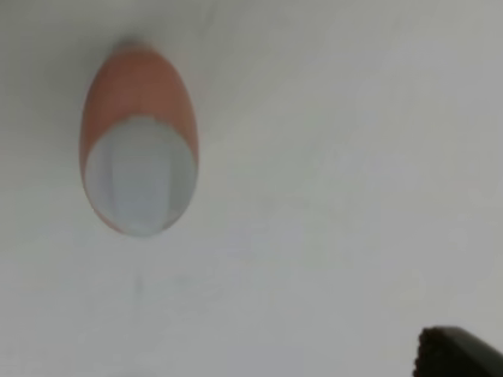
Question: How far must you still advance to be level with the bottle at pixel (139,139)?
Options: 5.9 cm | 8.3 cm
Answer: 5.9 cm

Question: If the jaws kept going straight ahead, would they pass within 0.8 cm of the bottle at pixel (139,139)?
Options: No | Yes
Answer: No

